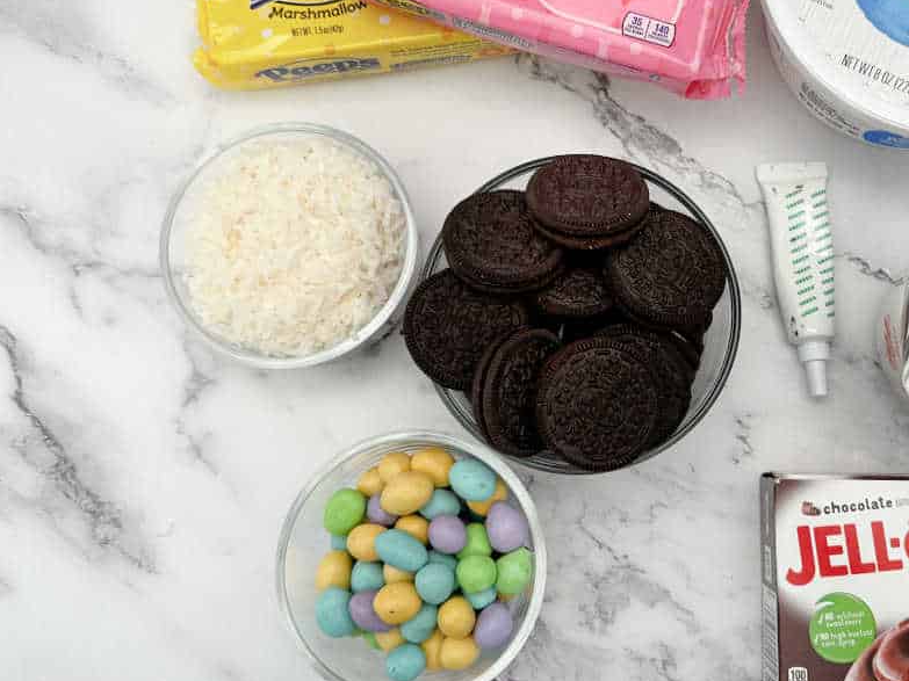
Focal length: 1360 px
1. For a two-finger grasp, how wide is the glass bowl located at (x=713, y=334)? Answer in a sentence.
The real-world width of the glass bowl located at (x=713, y=334) is close to 11.8 cm.
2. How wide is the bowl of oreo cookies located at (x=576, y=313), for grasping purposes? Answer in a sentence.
A grasp on the bowl of oreo cookies located at (x=576, y=313) requires a jaw opening of about 11.6 cm.
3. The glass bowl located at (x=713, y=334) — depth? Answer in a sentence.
From the look of it, the glass bowl located at (x=713, y=334) is 51.4 cm from the camera.
